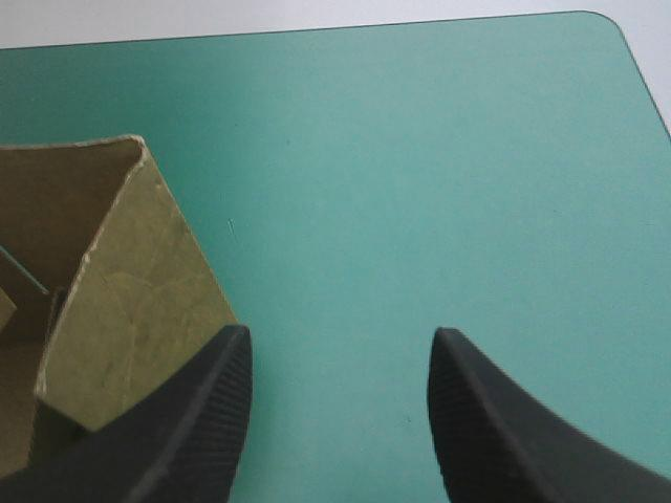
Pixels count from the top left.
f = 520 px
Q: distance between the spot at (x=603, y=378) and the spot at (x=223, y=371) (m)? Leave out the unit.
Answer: 0.310
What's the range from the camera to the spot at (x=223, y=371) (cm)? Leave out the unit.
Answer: 9.6
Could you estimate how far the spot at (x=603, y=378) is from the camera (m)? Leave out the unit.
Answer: 0.330
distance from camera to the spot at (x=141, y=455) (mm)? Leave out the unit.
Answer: 69
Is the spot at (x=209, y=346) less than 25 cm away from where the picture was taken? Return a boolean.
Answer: true
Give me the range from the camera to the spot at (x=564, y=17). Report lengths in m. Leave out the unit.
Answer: 0.503
